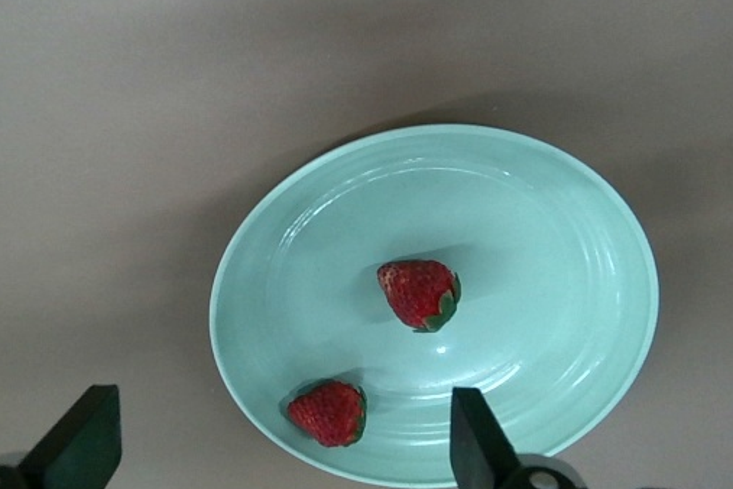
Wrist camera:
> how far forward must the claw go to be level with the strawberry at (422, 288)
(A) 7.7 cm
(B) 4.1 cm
(A)
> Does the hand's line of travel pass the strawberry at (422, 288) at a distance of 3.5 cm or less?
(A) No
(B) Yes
(A)
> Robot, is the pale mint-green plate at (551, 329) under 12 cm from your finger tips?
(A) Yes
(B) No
(B)
